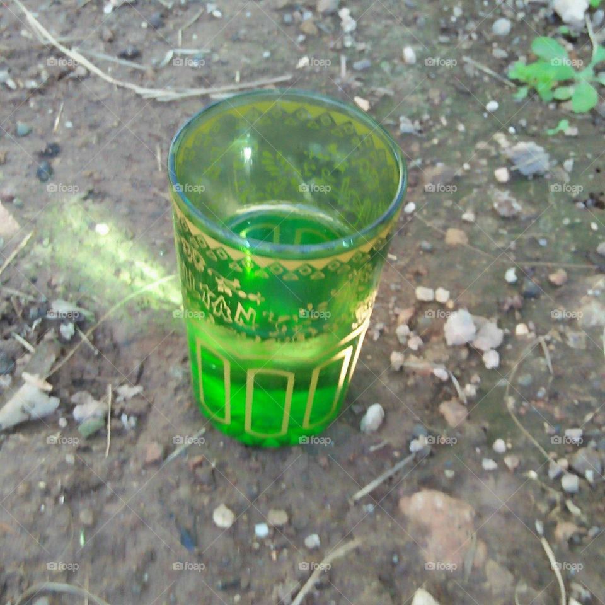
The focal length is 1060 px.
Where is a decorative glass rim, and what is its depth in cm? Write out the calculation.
Position in the image: (290, 249)
Edge pixels: (167, 162), (404, 194)
Apparent size = sqrt((404 - 167)^2 + (194 - 162)^2) = 239 px
Physical size ≈ 5.6 cm
Distance from the camera = focal length * physical size / apparent size = 1060 * 5.6 / 239 = 24.8 cm
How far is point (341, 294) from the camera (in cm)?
25.9
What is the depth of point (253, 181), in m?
0.29
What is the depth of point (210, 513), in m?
0.30
